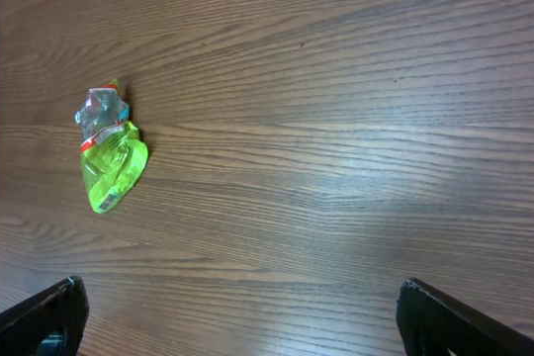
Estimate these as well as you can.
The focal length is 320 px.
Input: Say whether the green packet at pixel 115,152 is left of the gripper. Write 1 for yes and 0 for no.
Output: 1
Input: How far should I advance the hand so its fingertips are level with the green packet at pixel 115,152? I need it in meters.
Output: Approximately 0.306 m.
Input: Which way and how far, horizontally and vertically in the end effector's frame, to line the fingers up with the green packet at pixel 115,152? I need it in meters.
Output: 0.160 m left and 0.069 m down.
